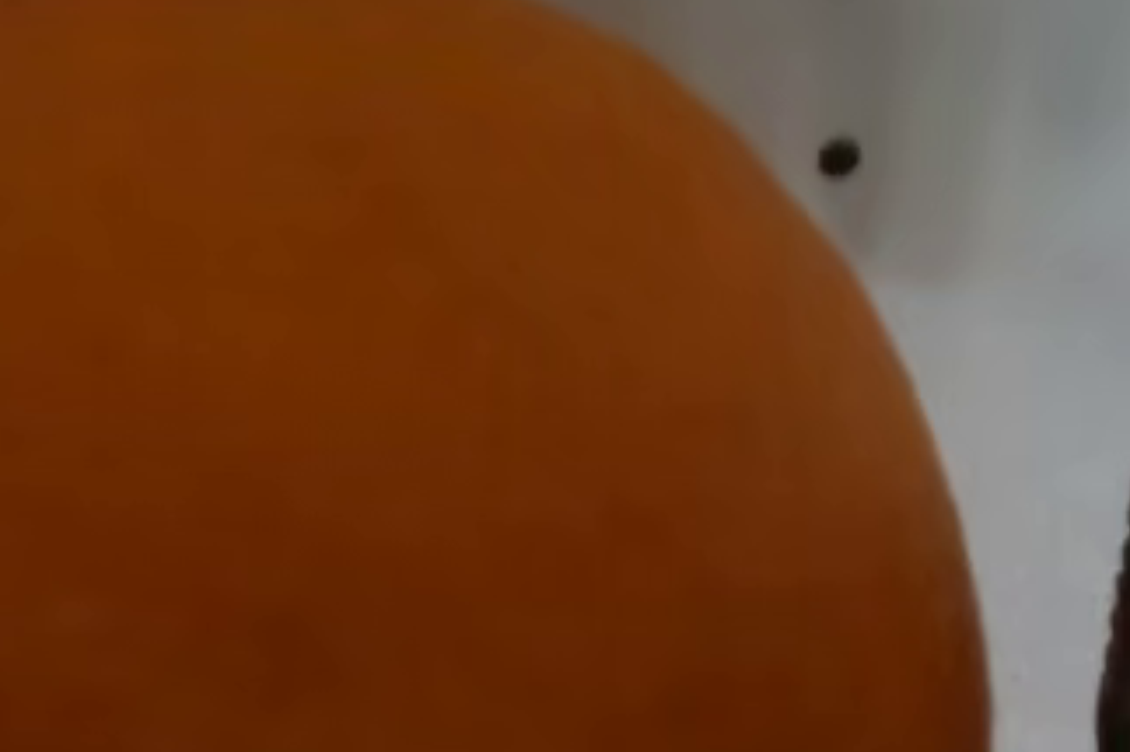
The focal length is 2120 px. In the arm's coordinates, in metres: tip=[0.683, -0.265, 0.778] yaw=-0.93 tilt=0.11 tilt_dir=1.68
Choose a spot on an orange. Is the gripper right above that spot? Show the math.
Orange: at (253, 449)
Going straight down, the gripper lands at: (300, 596)
Gap right in the image: about -0.002 m
Gap up in the image: about 0.017 m
Image right, in the arm's axes = (cos(yaw), sin(yaw)) = (cos(-0.93), sin(-0.93)) = (0.598, -0.802)
Image up, in the arm's axes = (-sin(yaw), cos(yaw)) = (0.802, 0.598)
Move = gap right * image right + gap up * image up = -0.002 * (0.598, -0.802) + 0.017 * (0.802, 0.598) = (0.012, 0.012) m
Goal = tip + move = (0.683, -0.265) + (0.012, 0.012) = (0.695, -0.253) m
Distance to move = sqrt(0.012^2 + 0.012^2) = 0.017 m
Lined up (within 0.02 m)? 0.017 < 0.02, so yes
